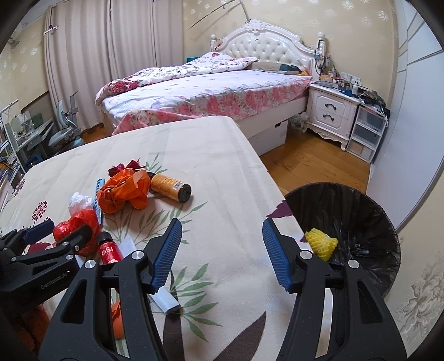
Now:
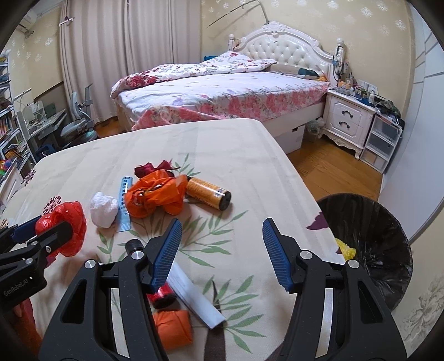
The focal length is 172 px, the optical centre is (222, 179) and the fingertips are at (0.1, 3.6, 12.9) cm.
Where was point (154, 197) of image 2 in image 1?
[118, 192]
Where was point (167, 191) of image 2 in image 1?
[127, 185]
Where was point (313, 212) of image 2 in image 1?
[274, 200]
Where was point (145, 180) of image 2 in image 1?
[115, 179]
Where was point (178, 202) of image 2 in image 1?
[142, 197]
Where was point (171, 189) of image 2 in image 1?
[129, 183]
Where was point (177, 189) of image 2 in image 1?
[137, 183]
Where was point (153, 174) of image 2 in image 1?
[121, 173]
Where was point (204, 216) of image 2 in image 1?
[167, 209]
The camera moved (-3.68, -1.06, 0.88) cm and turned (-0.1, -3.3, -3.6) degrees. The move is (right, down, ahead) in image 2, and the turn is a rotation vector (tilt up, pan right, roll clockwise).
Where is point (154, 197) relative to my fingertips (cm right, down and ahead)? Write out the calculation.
Same point in image 1: (118, 192)
Lens distortion: too large to triangulate
Depth by eye ≈ 15.5 cm
Right of the camera ≈ -6.5 cm
Down from the camera ≈ 1.8 cm
From the fingertips = (right, down, depth) − fingertips = (-6.5, 1.8, 15.5) − (0.1, 3.6, 12.9) = (-6.6, -1.8, 2.6) cm
Would the fingertips close on that exact spot? no
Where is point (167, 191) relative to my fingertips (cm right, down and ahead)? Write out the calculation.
Same point in image 1: (127, 185)
Lens distortion: too large to triangulate
Depth by eye ≈ 15.0 cm
Right of the camera ≈ -5.0 cm
Down from the camera ≈ 1.1 cm
From the fingertips = (right, down, depth) − fingertips = (-5.0, 1.1, 15.0) − (0.1, 3.6, 12.9) = (-5.1, -2.5, 2.1) cm
Would the fingertips close on that exact spot? no
